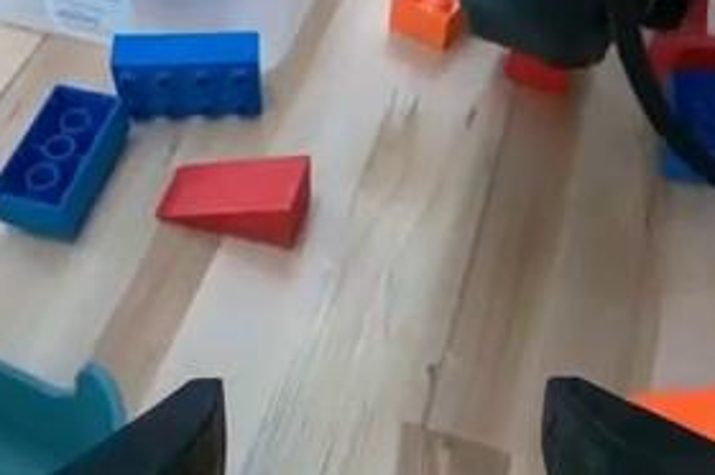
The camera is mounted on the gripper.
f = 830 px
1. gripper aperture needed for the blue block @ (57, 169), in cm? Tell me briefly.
Maybe 3.8cm.
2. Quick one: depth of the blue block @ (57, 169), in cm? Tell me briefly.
I'd say 33.4cm.
